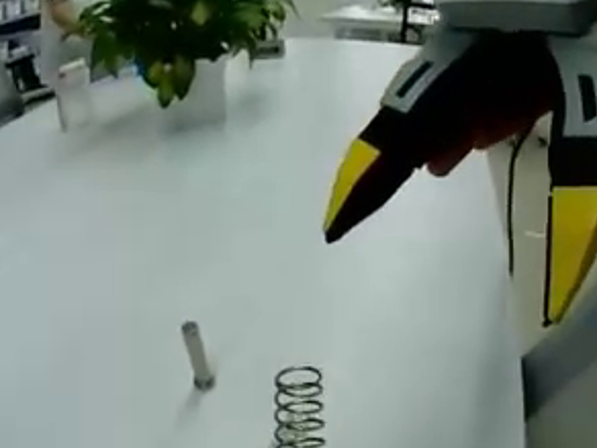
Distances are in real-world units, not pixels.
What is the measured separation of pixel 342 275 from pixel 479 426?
18.8 cm

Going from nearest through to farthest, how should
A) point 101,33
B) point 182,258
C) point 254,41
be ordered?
point 182,258, point 101,33, point 254,41

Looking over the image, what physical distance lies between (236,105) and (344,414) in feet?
2.440

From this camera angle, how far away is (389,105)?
0.201m

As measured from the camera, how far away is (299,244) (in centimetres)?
43.7

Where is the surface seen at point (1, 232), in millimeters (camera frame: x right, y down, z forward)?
(-410, -1, 496)

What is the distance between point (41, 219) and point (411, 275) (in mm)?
472

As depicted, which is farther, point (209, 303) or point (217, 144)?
point (217, 144)

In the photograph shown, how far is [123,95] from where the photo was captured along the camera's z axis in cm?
108.8

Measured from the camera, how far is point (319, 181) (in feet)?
1.845

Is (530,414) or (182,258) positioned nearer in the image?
(530,414)

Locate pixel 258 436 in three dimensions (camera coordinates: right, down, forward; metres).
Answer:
(-0.026, 0.136, 0.253)

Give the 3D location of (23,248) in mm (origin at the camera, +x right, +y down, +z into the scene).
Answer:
(-338, 21, 455)

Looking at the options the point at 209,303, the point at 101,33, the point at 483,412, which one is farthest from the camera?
the point at 101,33

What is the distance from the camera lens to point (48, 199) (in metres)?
0.566

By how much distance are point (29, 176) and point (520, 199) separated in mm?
2215

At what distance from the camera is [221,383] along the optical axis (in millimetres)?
292

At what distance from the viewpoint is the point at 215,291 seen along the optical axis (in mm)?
380

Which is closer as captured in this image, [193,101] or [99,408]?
[99,408]

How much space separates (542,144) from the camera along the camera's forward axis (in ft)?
9.352

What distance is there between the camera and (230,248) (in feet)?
1.426

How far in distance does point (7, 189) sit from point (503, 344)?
0.745 metres

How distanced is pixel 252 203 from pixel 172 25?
0.358m
